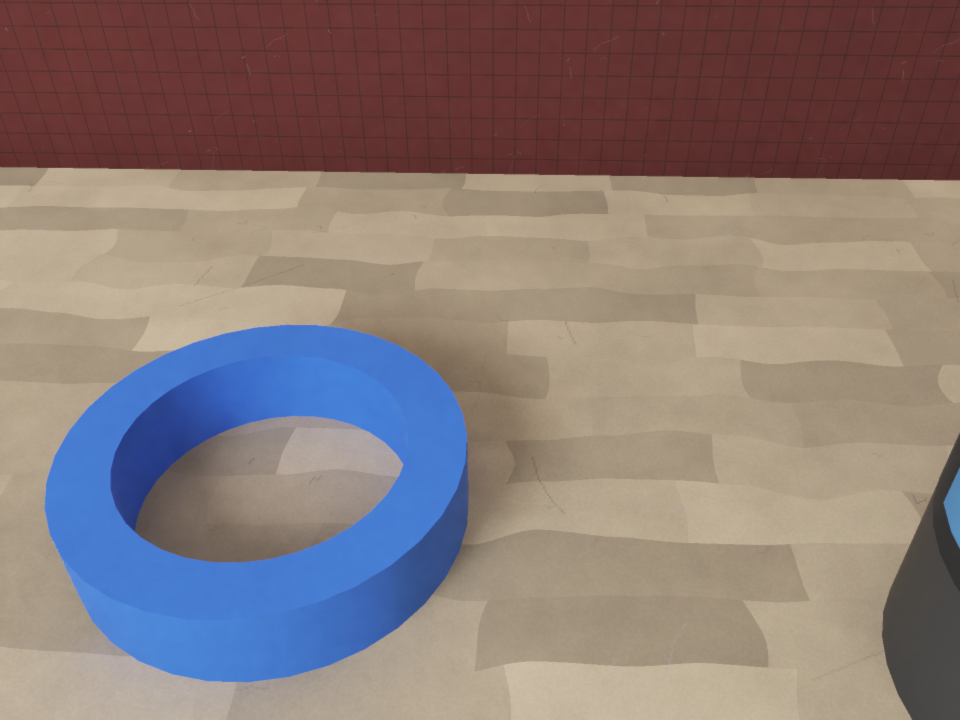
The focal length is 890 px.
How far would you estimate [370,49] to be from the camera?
2.092 feet

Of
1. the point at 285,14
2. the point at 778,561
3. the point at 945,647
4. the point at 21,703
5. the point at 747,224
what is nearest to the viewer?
the point at 945,647

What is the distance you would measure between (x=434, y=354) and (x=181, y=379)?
8.4cm

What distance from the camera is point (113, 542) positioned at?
8.17 inches

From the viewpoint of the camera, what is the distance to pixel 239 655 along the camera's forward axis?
199 mm

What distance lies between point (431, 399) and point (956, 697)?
140 millimetres

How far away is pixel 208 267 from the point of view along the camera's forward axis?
0.344 metres

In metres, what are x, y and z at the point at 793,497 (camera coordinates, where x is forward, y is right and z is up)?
(0.249, 0.087, -0.038)

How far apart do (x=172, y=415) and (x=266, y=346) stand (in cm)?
3.3

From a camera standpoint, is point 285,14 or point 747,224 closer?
point 747,224

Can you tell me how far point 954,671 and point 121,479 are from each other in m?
0.200

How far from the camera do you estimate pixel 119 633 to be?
206mm

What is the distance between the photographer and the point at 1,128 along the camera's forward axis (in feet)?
2.266

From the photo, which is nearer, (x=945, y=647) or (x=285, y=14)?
(x=945, y=647)

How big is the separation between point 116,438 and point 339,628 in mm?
82

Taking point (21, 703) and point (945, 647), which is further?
point (21, 703)

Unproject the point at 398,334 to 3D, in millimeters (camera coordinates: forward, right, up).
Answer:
(309, -28, 9)

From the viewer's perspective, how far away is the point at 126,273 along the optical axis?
34.1cm

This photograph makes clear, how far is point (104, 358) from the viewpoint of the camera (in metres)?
0.300

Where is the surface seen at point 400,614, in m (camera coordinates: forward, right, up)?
(0.215, -0.019, -0.061)

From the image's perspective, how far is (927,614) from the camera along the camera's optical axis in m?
0.188

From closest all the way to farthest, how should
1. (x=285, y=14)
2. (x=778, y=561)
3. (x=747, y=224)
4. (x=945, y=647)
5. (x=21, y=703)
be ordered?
(x=945, y=647), (x=21, y=703), (x=778, y=561), (x=747, y=224), (x=285, y=14)

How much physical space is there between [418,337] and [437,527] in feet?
0.350
